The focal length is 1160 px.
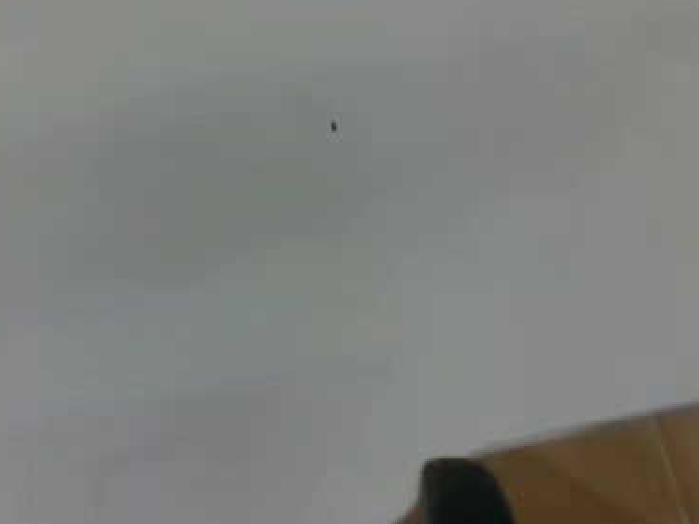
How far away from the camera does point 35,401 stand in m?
0.383

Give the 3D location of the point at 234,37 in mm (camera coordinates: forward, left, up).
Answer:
(435, 43, 84)

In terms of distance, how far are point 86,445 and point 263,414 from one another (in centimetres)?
5.9

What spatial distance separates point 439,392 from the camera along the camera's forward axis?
1.280ft

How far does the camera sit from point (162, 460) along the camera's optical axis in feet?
1.240

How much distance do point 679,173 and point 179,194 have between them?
0.577 feet

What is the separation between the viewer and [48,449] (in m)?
0.378

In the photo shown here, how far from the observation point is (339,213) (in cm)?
41.2

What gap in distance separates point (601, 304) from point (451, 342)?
53 mm

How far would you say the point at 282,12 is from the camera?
1.441ft

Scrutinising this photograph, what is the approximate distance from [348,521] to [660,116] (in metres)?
0.183

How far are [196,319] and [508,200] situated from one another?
0.385ft

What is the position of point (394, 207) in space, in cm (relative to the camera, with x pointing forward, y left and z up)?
(41.3, -1.6, 1.9)

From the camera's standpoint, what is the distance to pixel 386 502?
377 millimetres

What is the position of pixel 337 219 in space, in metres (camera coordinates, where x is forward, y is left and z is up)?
(0.411, 0.004, 0.015)

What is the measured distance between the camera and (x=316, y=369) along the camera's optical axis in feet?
1.282

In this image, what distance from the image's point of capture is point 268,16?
0.439 metres

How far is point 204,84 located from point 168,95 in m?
0.014
